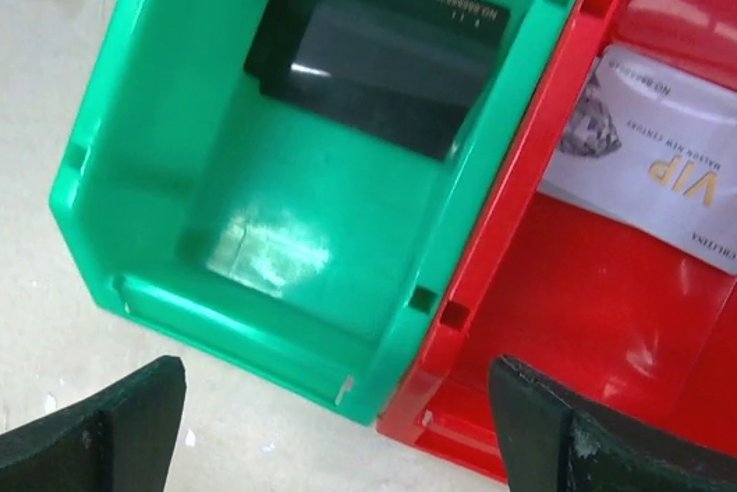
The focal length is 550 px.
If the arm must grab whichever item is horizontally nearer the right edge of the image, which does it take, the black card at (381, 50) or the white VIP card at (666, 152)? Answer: The white VIP card
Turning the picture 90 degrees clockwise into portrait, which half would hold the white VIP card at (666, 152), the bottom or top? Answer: Bottom
